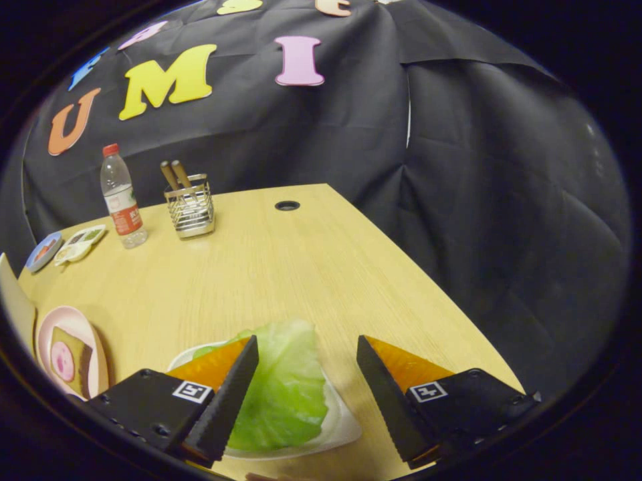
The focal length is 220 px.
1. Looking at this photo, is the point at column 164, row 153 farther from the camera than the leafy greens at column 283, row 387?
yes
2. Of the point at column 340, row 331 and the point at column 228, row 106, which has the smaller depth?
point at column 340, row 331
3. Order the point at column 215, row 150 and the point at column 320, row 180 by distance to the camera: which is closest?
point at column 215, row 150
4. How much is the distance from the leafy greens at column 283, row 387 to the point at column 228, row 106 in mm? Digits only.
793
